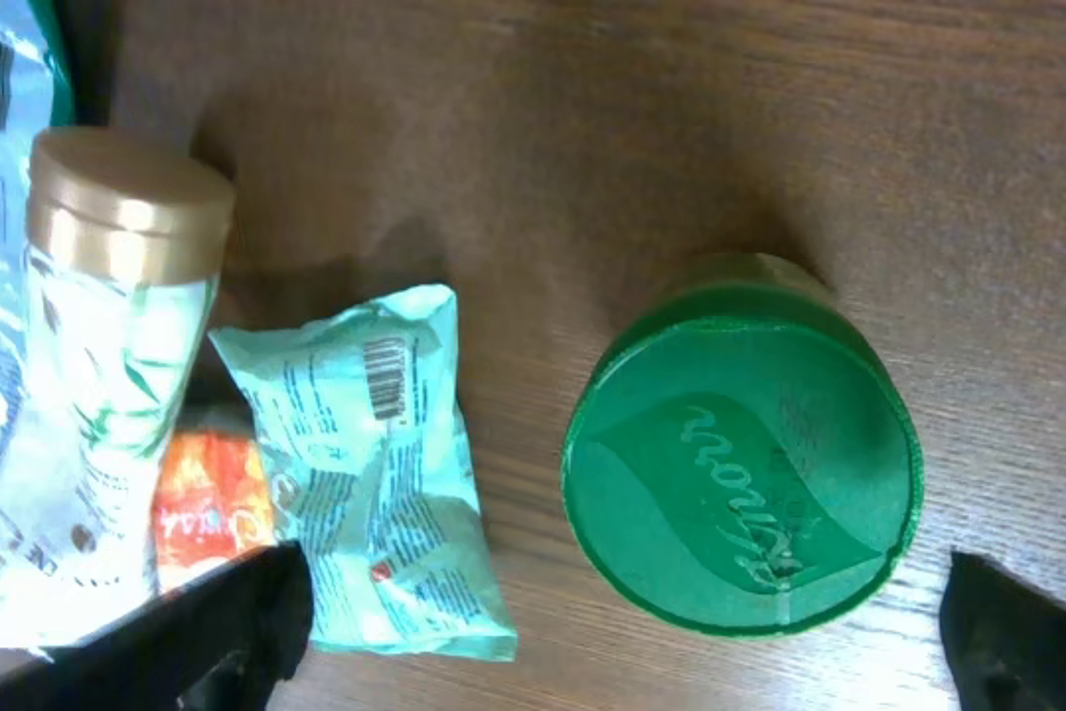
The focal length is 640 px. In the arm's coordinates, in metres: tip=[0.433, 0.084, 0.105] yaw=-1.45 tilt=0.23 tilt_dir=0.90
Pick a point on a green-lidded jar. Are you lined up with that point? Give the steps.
Green-lidded jar: pixel (745, 461)
Going straight down, the gripper lands at: (634, 497)
Offset right in the image: about 0.020 m
Offset up in the image: about 0.010 m
Image right, in the arm's axes = (cos(yaw), sin(yaw)) = (cos(-1.45), sin(-1.45)) = (0.121, -0.993)
Image up, in the arm's axes = (-sin(yaw), cos(yaw)) = (0.993, 0.121)
Move = offset right * image right + offset up * image up = 0.020 * (0.121, -0.993) + 0.010 * (0.993, 0.121) = (0.012, -0.019) m
Goal = tip + move = (0.433, 0.084) + (0.012, -0.019) = (0.445, 0.065) m
Length of the move = sqrt(0.012^2 + (-0.019)^2) = 0.022 m
Lined up (within 0.02 m)? 0.022 >= 0.02, so no
